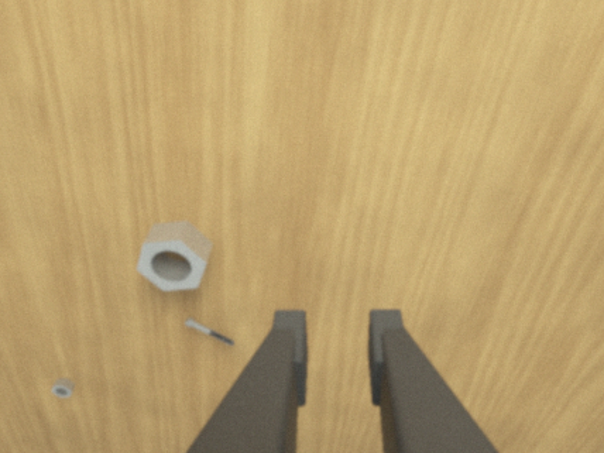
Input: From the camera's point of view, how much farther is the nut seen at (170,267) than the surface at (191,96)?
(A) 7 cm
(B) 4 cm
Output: B
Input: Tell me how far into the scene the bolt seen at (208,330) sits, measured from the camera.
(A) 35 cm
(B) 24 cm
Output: B
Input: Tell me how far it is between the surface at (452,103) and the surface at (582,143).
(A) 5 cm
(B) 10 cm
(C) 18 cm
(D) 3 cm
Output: A
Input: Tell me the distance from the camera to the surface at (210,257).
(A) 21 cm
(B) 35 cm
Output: A
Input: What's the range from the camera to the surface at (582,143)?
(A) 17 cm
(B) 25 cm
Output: A
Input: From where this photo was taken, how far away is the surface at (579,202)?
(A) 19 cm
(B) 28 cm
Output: A
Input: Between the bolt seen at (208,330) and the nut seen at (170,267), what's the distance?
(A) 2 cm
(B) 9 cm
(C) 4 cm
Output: C
